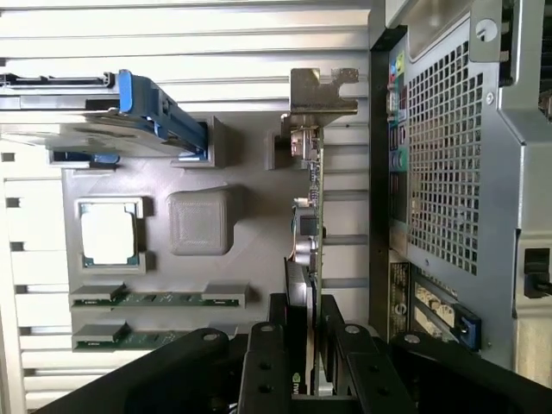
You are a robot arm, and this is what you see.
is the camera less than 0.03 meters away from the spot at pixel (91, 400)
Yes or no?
no
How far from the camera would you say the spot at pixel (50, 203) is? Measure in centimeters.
I'd say 30.0 centimeters.
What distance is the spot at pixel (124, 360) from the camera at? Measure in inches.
I'd say 12.4 inches.
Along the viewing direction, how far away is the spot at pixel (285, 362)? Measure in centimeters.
8.7 centimeters or so.
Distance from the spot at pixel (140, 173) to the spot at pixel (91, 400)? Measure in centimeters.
They're about 24.5 centimeters apart.
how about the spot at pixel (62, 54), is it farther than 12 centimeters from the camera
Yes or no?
yes
